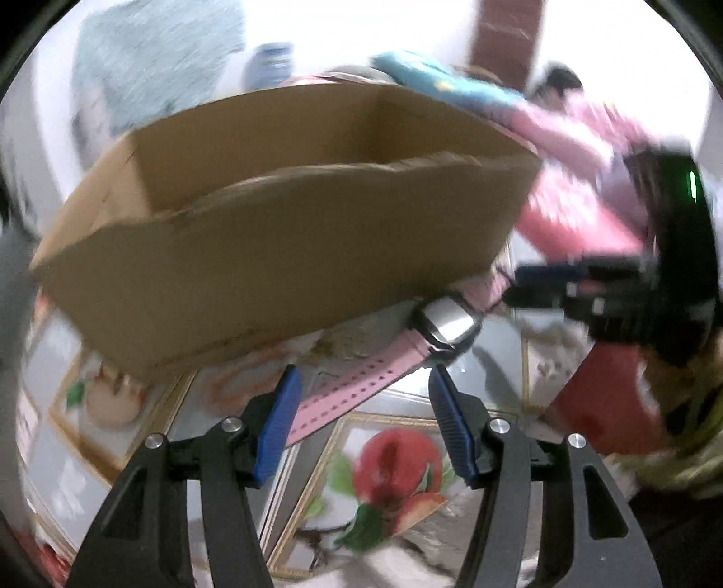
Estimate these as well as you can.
Need the closer of point (576, 356) and point (305, 70) to the camera.
Point (576, 356) is in front.
Compare the depth of point (196, 186) and point (447, 479). Which is farther?
Point (196, 186) is the more distant one.
how far away is point (304, 106) from the camera in this shot
Use m.
I'd estimate 0.254 m.
